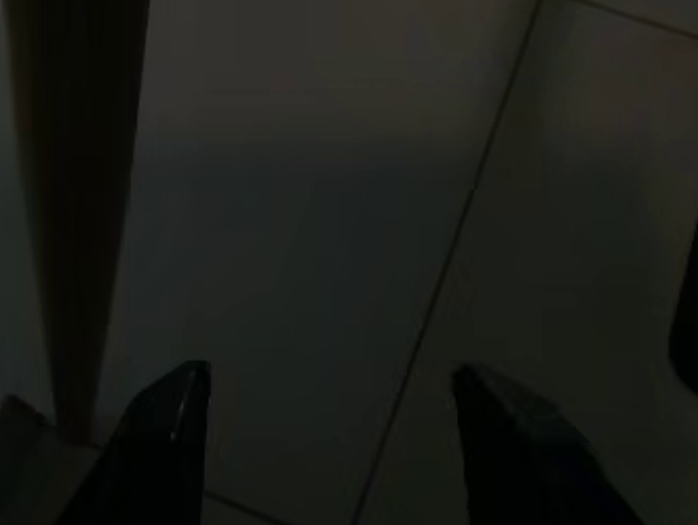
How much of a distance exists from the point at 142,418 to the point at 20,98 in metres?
0.24

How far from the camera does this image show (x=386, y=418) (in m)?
0.71

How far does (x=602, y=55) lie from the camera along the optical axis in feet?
2.75

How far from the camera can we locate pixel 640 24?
0.85m

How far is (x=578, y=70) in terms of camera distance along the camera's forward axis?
834 mm

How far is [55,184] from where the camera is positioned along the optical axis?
33.6 cm

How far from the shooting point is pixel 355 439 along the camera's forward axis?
0.70 meters

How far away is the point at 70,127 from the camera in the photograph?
304 millimetres

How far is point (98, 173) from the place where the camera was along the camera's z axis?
33.7cm

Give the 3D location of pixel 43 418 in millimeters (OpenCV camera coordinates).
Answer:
(-258, 132, 682)

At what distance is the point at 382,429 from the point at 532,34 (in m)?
0.41

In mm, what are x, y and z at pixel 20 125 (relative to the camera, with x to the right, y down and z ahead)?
(-126, -52, 313)

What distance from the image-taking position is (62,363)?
1.721 ft

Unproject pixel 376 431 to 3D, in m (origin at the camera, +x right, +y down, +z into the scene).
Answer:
(0.022, 0.142, 0.704)
